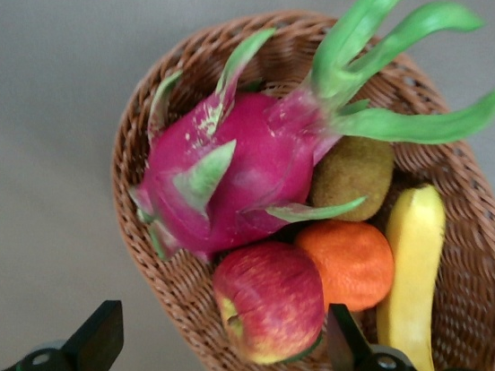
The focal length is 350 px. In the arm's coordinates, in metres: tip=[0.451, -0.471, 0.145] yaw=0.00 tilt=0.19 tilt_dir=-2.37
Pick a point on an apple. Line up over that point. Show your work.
Apple: pixel (267, 286)
Going straight down, the gripper lands at: (238, 287)
Error right in the picture: about 0.017 m
Error up in the picture: about 0.002 m
Picture right, in the arm's axes = (cos(yaw), sin(yaw)) = (cos(0.00), sin(0.00)) = (1.000, 0.000)
Picture up, in the arm's axes = (-sin(yaw), cos(yaw)) = (0.000, 1.000)
Move = error right * picture right + error up * picture up = 0.017 * (1.000, 0.000) + 0.002 * (0.000, 1.000) = (0.017, 0.002) m
Goal = tip + move = (0.451, -0.471) + (0.017, 0.002) = (0.468, -0.469) m
Length of the move = sqrt(0.017^2 + 0.002^2) = 0.017 m
Lined up before moving (within 0.02 m)? 0.017 < 0.02, so yes
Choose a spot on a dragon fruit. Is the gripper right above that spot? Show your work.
Dragon fruit: pixel (225, 183)
Going straight down, the gripper lands at: (238, 287)
Error right in the picture: about -0.004 m
Error up in the picture: about 0.062 m
Picture right, in the arm's axes = (cos(yaw), sin(yaw)) = (cos(0.00), sin(0.00)) = (1.000, 0.000)
Picture up, in the arm's axes = (-sin(yaw), cos(yaw)) = (0.000, 1.000)
Move = error right * picture right + error up * picture up = -0.004 * (1.000, 0.000) + 0.062 * (0.000, 1.000) = (-0.004, 0.062) m
Goal = tip + move = (0.451, -0.471) + (-0.004, 0.062) = (0.447, -0.409) m
Length of the move = sqrt((-0.004)^2 + 0.062^2) = 0.062 m
Lined up (within 0.02 m)? 0.062 >= 0.02, so no
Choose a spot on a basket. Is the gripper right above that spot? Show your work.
Basket: pixel (481, 300)
Going straight down, the gripper lands at: (238, 287)
Error right in the picture: about 0.167 m
Error up in the picture: about -0.040 m
Picture right, in the arm's axes = (cos(yaw), sin(yaw)) = (cos(0.00), sin(0.00)) = (1.000, 0.000)
Picture up, in the arm's axes = (-sin(yaw), cos(yaw)) = (0.000, 1.000)
Move = error right * picture right + error up * picture up = 0.167 * (1.000, 0.000) + (-0.040) * (0.000, 1.000) = (0.167, -0.040) m
Goal = tip + move = (0.451, -0.471) + (0.167, -0.040) = (0.618, -0.511) m
Length of the move = sqrt(0.167^2 + (-0.040)^2) = 0.172 m
Lined up (within 0.02 m)? 0.172 >= 0.02, so no
